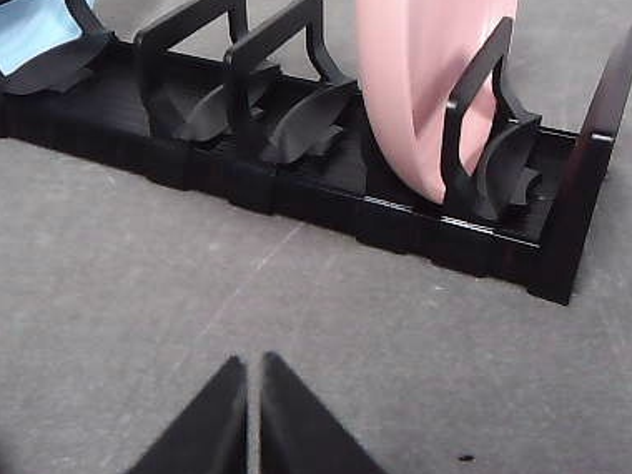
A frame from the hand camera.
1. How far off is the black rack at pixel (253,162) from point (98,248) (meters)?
0.084 m
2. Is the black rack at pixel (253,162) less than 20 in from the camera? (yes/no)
yes
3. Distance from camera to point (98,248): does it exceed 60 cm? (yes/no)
no
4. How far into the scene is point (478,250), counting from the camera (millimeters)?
330 mm
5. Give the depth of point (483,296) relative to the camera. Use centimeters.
32.4 cm
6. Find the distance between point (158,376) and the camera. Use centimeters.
28.0 cm
